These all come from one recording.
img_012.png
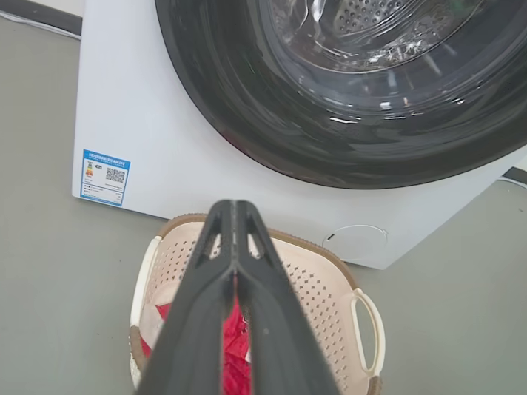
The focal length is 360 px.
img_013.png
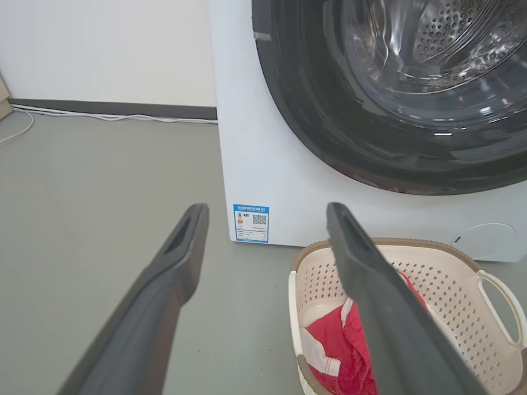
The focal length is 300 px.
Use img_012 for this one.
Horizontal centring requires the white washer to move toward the right.
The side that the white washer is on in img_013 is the right.
